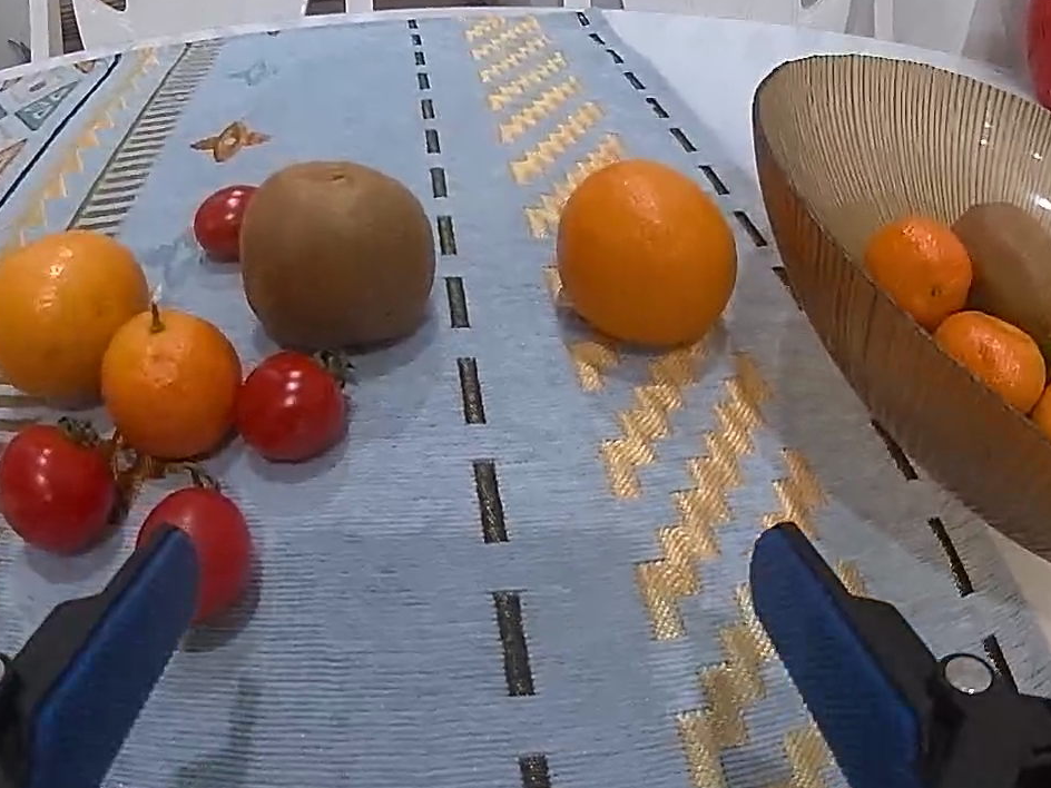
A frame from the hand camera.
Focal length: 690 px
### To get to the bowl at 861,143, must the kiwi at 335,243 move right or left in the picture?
right

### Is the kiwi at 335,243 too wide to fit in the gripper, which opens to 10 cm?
no

